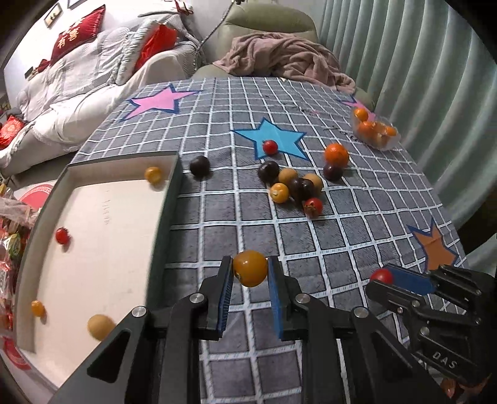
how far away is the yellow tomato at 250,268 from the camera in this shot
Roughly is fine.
approx. 11 centimeters
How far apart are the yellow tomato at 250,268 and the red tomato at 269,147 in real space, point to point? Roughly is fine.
approx. 20 centimeters
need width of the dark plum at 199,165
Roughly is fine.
approx. 3 centimeters
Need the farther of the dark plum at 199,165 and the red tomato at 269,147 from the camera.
the red tomato
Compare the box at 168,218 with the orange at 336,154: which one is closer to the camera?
the box
